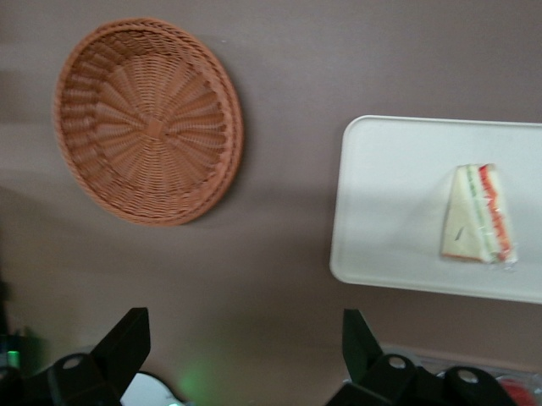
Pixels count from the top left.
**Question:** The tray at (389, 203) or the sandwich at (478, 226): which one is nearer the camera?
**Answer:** the sandwich

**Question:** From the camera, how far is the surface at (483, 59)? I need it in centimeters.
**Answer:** about 43.6 centimeters

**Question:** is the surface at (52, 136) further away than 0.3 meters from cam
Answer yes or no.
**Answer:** yes

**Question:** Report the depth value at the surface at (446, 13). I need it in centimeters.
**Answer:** about 42.9 centimeters

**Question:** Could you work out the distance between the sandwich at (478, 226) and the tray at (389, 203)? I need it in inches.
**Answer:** about 4.8 inches

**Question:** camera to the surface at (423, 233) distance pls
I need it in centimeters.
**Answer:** about 50.6 centimeters

